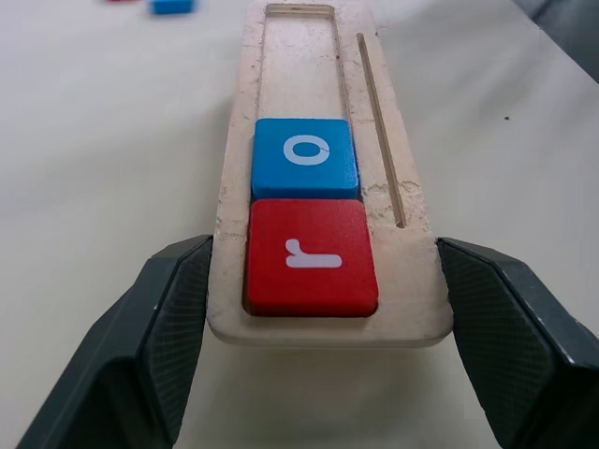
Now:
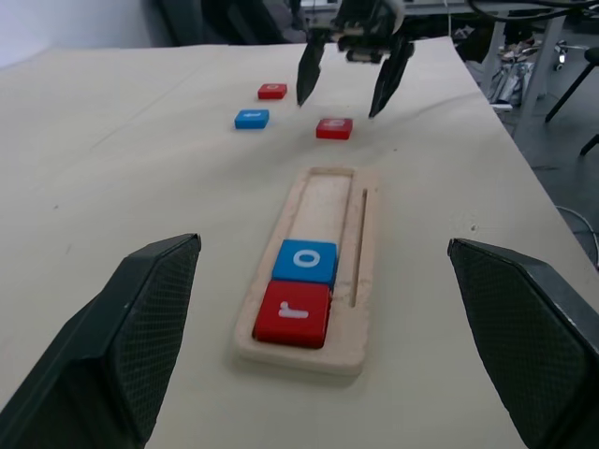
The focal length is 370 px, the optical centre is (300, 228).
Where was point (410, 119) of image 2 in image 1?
out of view
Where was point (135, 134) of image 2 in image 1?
out of view
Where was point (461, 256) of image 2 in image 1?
on the gripper
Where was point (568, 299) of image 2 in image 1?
on the gripper
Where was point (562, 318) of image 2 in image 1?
on the gripper
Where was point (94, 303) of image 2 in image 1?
on the gripper
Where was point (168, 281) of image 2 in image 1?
on the gripper
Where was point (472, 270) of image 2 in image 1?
on the gripper
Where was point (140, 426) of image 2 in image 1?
on the gripper
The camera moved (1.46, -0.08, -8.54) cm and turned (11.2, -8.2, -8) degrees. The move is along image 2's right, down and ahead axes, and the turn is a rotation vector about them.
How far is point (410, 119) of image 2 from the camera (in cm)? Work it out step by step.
Same point in image 1: out of view, so can't triangulate
Depth ≈ 35.2 cm
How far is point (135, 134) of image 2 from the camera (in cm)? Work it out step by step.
Same point in image 1: out of view, so can't triangulate
Depth ≈ 37.2 cm
